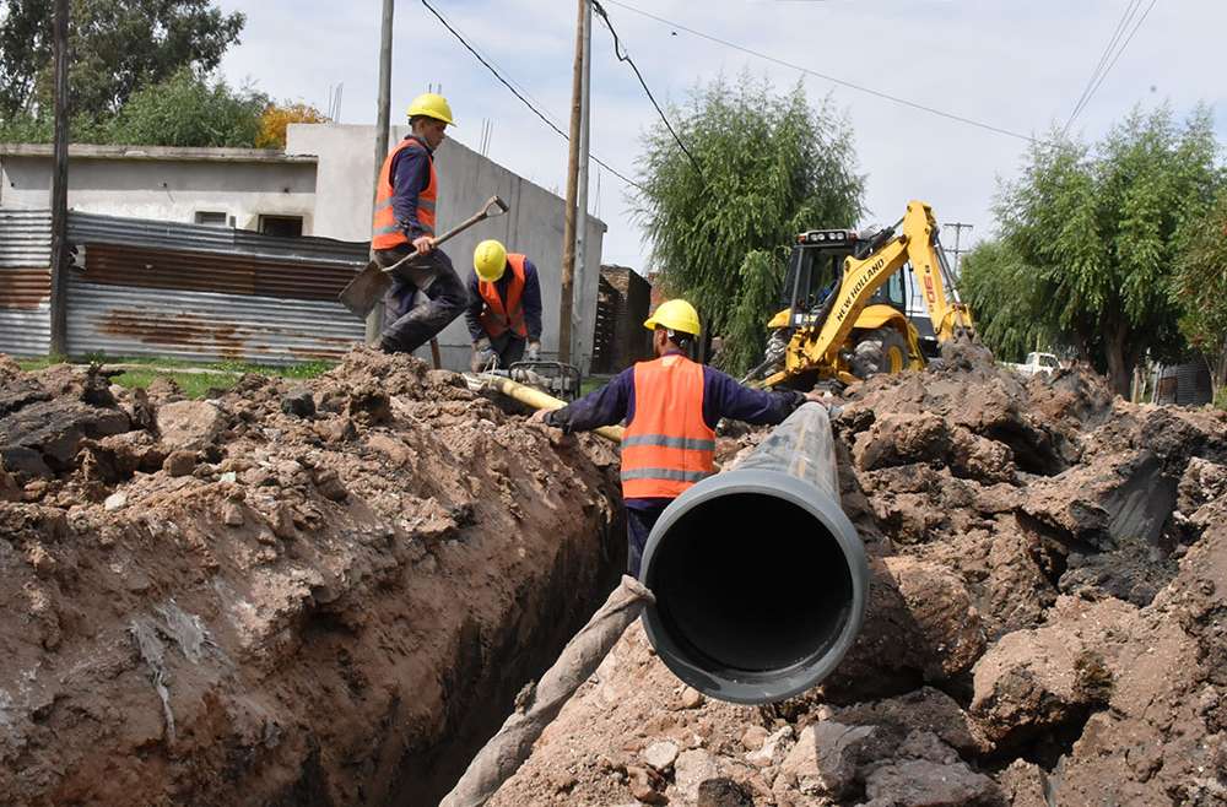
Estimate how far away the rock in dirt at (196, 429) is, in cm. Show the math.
Endpoints: (156, 424), (228, 424)
Real size: about 32.4 cm
Size in pixels = 228 - 156 = 72 px
Focal length: about 1180 px
Distance = focal length * real size / size in pixels = 1180 * 32.4 / 72 = 531.0 cm
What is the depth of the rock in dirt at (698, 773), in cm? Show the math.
Endpoints: (694, 749), (694, 806)
Real size: about 20.2 cm
Size in pixels = 806 - 749 = 57 px
Distance = focal length * real size / size in pixels = 1180 * 20.2 / 57 = 418.2 cm
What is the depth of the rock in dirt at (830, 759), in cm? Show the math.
Endpoints: (784, 758), (874, 758)
Real size: about 30.5 cm
Size in pixels = 874 - 784 = 90 px
Distance = focal length * real size / size in pixels = 1180 * 30.5 / 90 = 399.9 cm
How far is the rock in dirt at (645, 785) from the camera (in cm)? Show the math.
Endpoints: (644, 765), (644, 804)
Real size: about 13.9 cm
Size in pixels = 804 - 765 = 39 px
Distance = focal length * real size / size in pixels = 1180 * 13.9 / 39 = 420.6 cm
